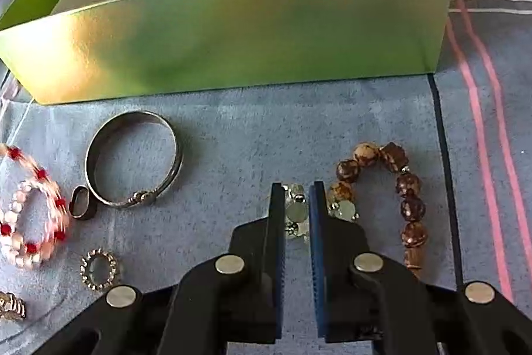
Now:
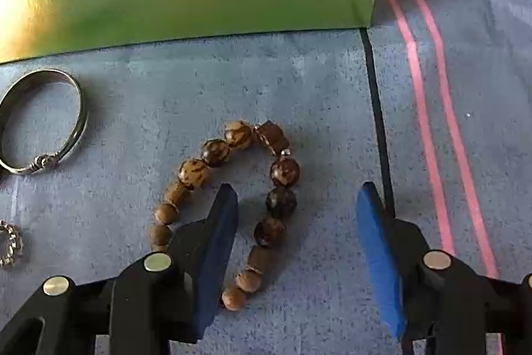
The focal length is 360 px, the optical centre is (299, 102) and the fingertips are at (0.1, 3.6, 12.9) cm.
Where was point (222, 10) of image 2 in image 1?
[302, 60]
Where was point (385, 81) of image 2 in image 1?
[451, 124]
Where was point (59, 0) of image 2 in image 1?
[142, 49]
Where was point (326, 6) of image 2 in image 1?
[397, 55]
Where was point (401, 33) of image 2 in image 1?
[464, 78]
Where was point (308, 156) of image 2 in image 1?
[388, 191]
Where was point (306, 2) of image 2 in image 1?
[381, 53]
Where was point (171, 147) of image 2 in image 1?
[266, 186]
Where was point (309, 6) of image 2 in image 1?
[382, 55]
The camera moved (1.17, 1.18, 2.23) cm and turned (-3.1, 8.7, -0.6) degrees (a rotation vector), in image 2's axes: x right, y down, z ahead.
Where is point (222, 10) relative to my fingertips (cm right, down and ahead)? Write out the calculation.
Match in image 1: (302, 60)
Lens distortion: too large to triangulate
Estimated depth ≈ 16.2 cm
Right of the camera ≈ -3.6 cm
Down from the camera ≈ -4.3 cm
From the fingertips = (right, down, depth) - fingertips = (-3.6, -4.3, 16.2) - (0.1, 3.6, 12.9) = (-3.7, -7.9, 3.3) cm
If I closed now, would that point be between the fingertips? no
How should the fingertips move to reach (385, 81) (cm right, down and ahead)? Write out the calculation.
Match in image 1: (451, 124)
Lens distortion: too large to triangulate
Estimated depth ≈ 15.9 cm
Right of the camera = (x - centre x) * depth / focal length = (385 - 299) * 15.9 / 360 = 3.8 cm
Down from the camera = (y - centre y) * depth / focal length = (81 - 102) * 15.9 / 360 = -0.9 cm
From the fingertips = (right, down, depth) - fingertips = (3.8, -0.9, 15.9) - (0.1, 3.6, 12.9) = (3.7, -4.5, 3.0) cm
If I closed now, would that point be between the fingertips? no
